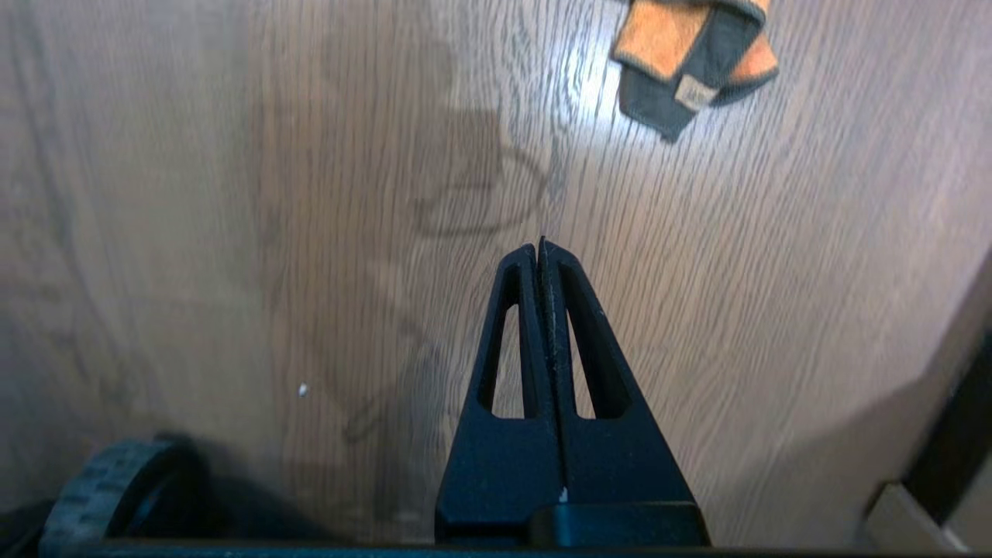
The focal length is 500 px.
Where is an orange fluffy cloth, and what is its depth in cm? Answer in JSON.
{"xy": [694, 53], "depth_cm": 32.6}
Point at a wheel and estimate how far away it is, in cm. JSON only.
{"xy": [136, 494], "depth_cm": 42.2}
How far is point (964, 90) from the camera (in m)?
0.370
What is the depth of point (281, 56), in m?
0.370
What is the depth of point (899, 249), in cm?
41.6
